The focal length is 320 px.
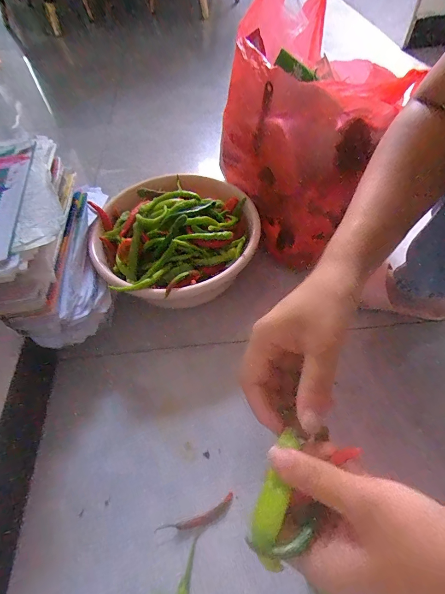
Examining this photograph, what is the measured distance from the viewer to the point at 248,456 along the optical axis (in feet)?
1.462

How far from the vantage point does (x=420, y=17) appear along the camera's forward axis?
3.672 feet

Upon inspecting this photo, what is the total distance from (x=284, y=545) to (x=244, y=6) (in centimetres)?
245.5

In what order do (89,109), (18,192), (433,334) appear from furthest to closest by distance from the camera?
(89,109) > (433,334) > (18,192)

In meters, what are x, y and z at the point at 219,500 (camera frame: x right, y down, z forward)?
(-0.003, 0.267, 0.414)

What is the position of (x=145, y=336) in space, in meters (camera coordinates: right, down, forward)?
(-0.128, 0.066, 0.528)

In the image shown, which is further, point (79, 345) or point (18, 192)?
point (79, 345)

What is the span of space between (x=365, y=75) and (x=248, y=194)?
0.275 meters

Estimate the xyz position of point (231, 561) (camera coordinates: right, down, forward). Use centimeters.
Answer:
(1.1, 31.6, 37.8)

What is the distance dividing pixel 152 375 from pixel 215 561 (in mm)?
256

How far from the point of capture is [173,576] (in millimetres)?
374

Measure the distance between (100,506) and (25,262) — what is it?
328 mm

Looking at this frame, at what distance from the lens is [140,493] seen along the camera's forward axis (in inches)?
16.68

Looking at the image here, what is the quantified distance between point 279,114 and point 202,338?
14.34 inches

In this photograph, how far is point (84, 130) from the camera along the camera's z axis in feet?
3.395

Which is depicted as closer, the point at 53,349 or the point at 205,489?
the point at 205,489

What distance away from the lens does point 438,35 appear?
45.93 inches

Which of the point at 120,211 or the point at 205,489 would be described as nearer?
the point at 205,489

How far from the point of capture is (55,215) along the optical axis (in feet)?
1.349

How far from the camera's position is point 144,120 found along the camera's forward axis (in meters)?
1.071

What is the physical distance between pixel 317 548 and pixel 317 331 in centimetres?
11.8

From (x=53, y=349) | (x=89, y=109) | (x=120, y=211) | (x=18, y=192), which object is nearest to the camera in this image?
(x=18, y=192)

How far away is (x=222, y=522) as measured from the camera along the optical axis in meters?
0.401
